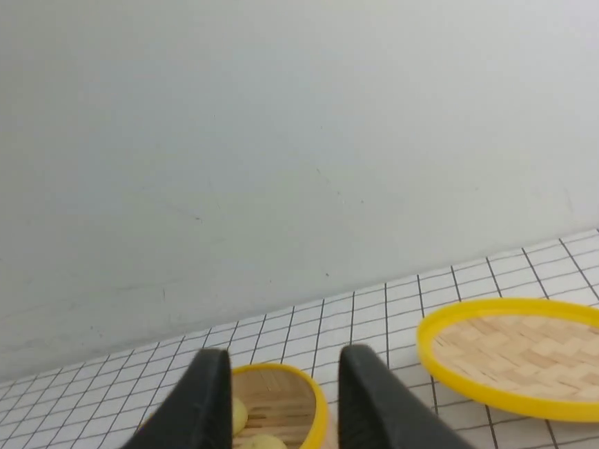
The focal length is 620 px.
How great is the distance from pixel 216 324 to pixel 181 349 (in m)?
0.070

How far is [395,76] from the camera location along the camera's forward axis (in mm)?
811

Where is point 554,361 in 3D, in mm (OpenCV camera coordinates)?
(243, 132, 620)

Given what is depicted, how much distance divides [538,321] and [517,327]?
2.4 centimetres

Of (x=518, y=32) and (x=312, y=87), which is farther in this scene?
(x=312, y=87)

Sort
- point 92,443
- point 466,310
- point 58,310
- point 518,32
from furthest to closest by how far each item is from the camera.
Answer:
1. point 58,310
2. point 92,443
3. point 518,32
4. point 466,310

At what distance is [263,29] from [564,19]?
14.11 inches

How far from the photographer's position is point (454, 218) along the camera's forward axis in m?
0.885

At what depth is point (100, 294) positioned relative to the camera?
1.025 meters

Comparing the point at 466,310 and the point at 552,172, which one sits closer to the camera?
the point at 466,310

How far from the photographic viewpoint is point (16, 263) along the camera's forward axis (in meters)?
1.020

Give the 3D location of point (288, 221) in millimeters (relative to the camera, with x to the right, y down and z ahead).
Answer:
(-17, -5, 920)

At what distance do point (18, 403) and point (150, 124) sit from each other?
54.3 cm

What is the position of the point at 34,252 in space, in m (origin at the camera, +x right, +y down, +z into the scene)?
(-0.437, 0.045, 1.006)

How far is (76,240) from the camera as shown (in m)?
0.984

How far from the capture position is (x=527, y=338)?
26.13 inches

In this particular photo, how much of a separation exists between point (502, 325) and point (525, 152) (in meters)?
0.258

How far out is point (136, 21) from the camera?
0.824 m

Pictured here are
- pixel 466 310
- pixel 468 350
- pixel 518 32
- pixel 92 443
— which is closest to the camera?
pixel 468 350

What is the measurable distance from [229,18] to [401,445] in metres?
0.791

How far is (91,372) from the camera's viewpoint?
1030 millimetres

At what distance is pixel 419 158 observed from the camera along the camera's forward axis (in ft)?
2.801

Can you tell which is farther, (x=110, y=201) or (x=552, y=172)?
(x=110, y=201)
